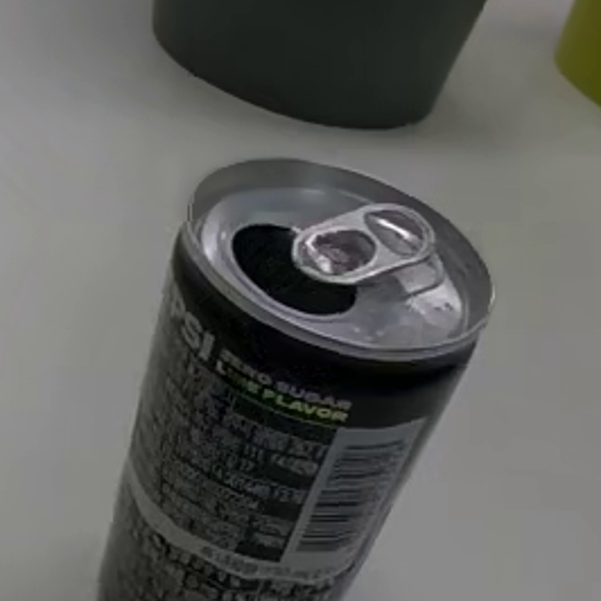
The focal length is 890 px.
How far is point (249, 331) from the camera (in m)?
0.13
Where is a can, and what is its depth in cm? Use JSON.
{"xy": [297, 353], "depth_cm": 13.1}
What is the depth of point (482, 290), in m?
0.15
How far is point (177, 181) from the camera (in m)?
0.35
